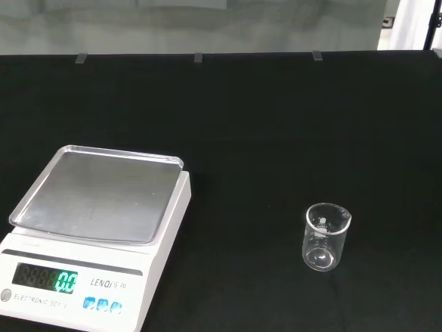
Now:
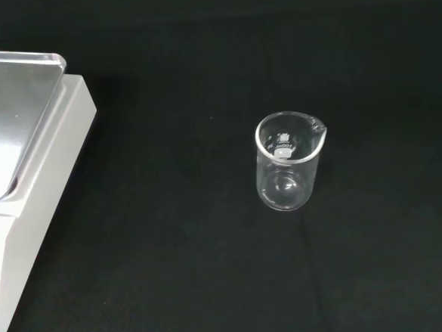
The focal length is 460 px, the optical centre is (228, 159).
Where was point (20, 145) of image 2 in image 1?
[157, 212]
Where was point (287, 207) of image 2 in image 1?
[323, 268]
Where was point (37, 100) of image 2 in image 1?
[165, 186]
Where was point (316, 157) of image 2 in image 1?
[344, 233]
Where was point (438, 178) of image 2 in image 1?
[426, 258]
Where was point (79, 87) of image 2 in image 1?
[186, 179]
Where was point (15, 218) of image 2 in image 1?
[154, 256]
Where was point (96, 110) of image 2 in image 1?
[191, 196]
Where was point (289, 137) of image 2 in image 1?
[326, 221]
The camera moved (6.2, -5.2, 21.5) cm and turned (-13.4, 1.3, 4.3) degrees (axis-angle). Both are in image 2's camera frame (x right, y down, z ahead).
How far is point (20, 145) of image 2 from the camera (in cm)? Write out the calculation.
In image 1: (157, 212)
Lens distortion: small
With the camera's turn undone = (157, 212) rotated by (13.4, -1.3, -4.3) degrees = (146, 110)
Disparity in x = 146 - 20 = 126 px
Pixels from centre = 146 - 228 = -82 px
Depth = (focal length * move right - pixels from centre * move ahead) / disparity = (460 * 6.2 - (-82) * 21.5) / 126 = (2852 - (-1763)) / 126 = 4615 / 126 = 36.6 cm
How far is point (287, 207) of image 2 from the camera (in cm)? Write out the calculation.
In image 1: (323, 268)
Lens distortion: small
With the camera's turn undone = (323, 268) rotated by (13.4, -1.3, -4.3) degrees = (314, 152)
Disparity in y = 152 - 207 = -55 px
Pixels from centre = 152 - 159 = -7 px
Depth = (focal length * move down - pixels from centre * move ahead) / disparity = (460 * (-5.2) - (-7) * 21.5) / (-55) = (-2392 - (-150.5)) / (-55) = -2241.5 / (-55) = 40.8 cm
